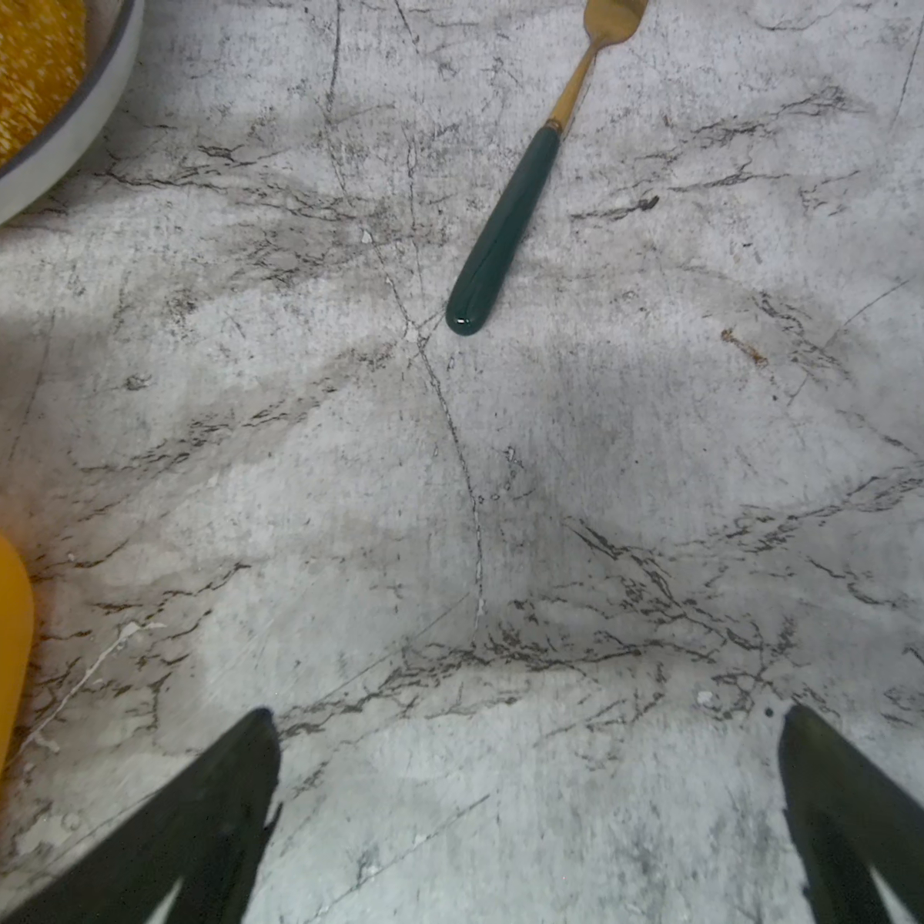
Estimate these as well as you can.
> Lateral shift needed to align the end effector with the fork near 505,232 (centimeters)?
It's 1.1 cm to the left.
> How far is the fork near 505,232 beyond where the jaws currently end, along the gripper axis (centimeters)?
I'd say 13.9 cm.
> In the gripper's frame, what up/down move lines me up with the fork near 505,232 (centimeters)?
Move the gripper 6.9 cm up.
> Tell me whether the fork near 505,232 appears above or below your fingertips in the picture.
In the picture, the fork near 505,232 is above the fingertips.
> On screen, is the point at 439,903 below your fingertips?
Yes.
